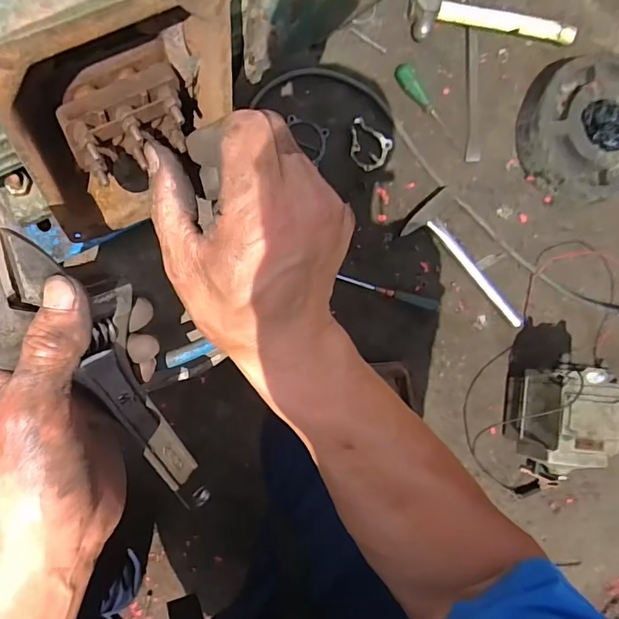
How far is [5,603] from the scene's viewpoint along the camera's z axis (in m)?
0.16

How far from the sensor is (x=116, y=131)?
0.20 metres

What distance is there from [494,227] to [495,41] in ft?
1.15

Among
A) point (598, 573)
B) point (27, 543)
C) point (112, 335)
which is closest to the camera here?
point (27, 543)

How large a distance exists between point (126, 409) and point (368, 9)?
0.92 m

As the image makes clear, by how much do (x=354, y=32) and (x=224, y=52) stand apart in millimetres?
816

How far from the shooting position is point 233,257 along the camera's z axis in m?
0.20

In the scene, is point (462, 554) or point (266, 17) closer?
point (266, 17)

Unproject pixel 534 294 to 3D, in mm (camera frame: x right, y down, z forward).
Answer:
(398, -13, 957)

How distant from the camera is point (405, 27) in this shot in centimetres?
96.3

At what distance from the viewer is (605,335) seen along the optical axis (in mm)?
1004

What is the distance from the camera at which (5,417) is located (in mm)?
161

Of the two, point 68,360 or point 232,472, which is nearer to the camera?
point 68,360

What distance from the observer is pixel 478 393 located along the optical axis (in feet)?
2.94

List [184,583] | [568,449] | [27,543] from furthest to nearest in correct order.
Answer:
[568,449], [184,583], [27,543]

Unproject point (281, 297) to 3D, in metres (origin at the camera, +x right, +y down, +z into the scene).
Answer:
(-0.015, -0.004, 0.220)

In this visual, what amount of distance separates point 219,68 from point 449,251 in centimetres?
75.4

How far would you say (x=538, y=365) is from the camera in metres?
0.93

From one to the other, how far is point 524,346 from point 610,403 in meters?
0.17

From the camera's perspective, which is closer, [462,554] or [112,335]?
[112,335]

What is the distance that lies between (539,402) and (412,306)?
0.25 metres

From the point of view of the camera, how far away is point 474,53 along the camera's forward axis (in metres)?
1.01

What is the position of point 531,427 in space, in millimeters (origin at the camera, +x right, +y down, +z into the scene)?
(355, 205, 823)
